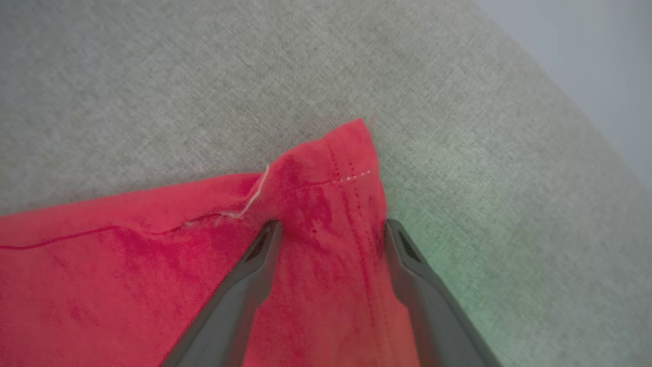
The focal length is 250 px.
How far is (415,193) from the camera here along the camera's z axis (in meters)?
0.11

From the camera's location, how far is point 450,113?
117mm

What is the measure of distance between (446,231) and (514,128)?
0.07m

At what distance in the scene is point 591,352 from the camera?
115mm

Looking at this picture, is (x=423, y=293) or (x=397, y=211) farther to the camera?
(x=397, y=211)

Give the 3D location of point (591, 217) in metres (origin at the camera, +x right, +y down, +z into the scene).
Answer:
(0.138, 0.019, 0.124)

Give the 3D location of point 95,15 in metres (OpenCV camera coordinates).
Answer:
(-0.098, -0.071, 0.101)

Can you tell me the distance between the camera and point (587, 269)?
0.12m

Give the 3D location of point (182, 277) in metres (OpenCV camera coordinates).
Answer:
(-0.060, 0.040, 0.104)

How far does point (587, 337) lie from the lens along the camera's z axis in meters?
0.12

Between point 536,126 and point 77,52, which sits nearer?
point 77,52

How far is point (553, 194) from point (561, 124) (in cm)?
4.1

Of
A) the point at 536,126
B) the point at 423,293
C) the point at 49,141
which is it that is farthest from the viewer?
the point at 536,126

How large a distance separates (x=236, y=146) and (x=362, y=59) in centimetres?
6.9

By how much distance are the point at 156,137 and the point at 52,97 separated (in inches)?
1.80

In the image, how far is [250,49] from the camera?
107mm

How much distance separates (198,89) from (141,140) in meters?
0.03

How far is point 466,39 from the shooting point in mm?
127

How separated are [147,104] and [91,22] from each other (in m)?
0.05

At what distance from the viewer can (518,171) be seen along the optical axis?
119 mm

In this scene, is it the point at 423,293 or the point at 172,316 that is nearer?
the point at 423,293

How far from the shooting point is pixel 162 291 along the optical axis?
0.10 metres

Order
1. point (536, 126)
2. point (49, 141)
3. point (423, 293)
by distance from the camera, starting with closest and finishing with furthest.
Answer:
point (423, 293) → point (49, 141) → point (536, 126)
